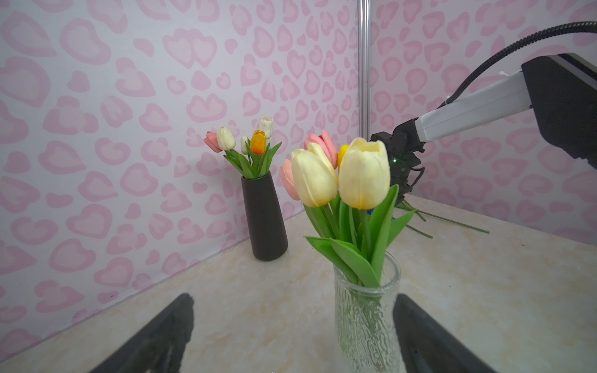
Q: Can you estimate how wide the black vase actually is? Answer in mm. Digits only.
A: 85
Q: Can you estimate how wide the yellow tulip at (x=363, y=176) actually is? Answer in mm. Digits only.
A: 33
Q: The black vase — how long is it? Answer in mm. Digits only.
A: 205
Q: closer one? the yellow-cream tulip at (x=316, y=181) / the black vase
A: yellow-cream tulip
